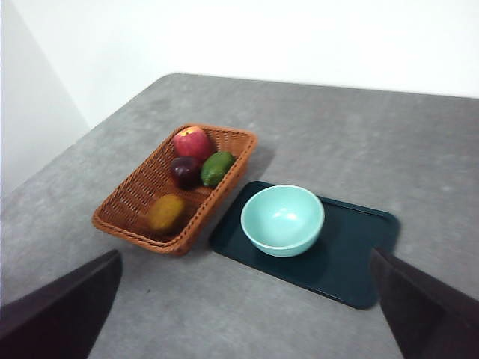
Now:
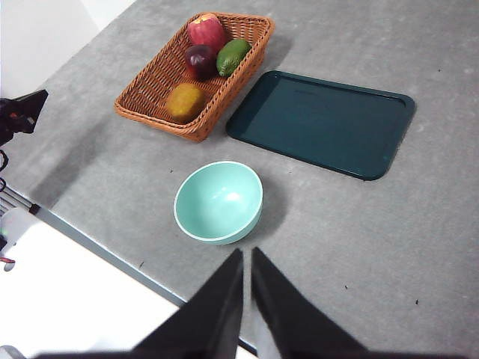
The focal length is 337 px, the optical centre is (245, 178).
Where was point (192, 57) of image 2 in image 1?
[177, 169]
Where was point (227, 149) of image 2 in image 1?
[210, 265]
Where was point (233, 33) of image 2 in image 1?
[218, 144]
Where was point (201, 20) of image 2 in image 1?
[187, 133]
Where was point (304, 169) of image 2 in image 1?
[292, 293]
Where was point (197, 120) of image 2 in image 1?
[179, 237]
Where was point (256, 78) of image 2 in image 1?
[240, 187]
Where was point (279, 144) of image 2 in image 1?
[265, 262]
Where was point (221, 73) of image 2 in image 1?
[206, 184]
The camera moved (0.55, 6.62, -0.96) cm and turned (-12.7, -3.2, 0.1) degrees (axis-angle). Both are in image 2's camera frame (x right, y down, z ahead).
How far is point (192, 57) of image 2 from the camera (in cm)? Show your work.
In image 1: (177, 169)
Lens distortion: small
With the camera's turn undone = (177, 169) rotated by (12.7, 3.2, -0.1) degrees = (195, 93)
Parallax in y = 93 - 57 = 36 px
Pixels from centre = 93 - 178 = -85 px
Depth = (focal length * move down - pixels from centre * move ahead) / parallax = (337 * 6.62 - (-85) * (-0.96)) / 36 = (2230.94 - 81.6) / 36 = 2149.34 / 36 = 59.7 cm
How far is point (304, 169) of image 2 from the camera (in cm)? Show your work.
In image 1: (292, 293)
Lens distortion: small
With the camera's turn undone = (292, 293) rotated by (12.7, 3.2, -0.1) degrees = (309, 215)
Parallax in y = 215 - 169 = 46 px
Pixels from centre = 215 - 178 = 37 px
Depth = (focal length * move down - pixels from centre * move ahead) / parallax = (337 * 6.62 - 37 * (-0.96)) / 46 = (2230.94 - (-35.52)) / 46 = 2266.46 / 46 = 49.3 cm
